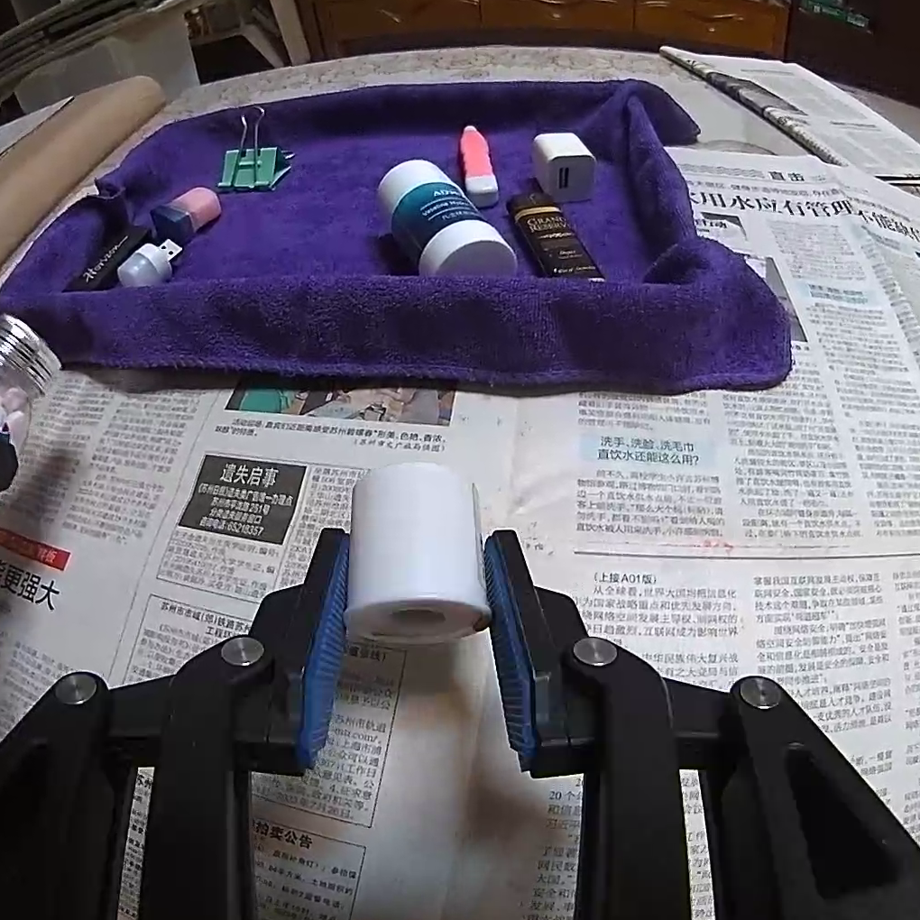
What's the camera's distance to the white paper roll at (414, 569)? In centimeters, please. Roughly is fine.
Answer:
~10 cm
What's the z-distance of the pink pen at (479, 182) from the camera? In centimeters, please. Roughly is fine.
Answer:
~26 cm
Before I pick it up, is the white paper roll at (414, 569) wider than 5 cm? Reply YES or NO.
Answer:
NO
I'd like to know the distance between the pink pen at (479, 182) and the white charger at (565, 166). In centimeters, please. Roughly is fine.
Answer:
~4 cm
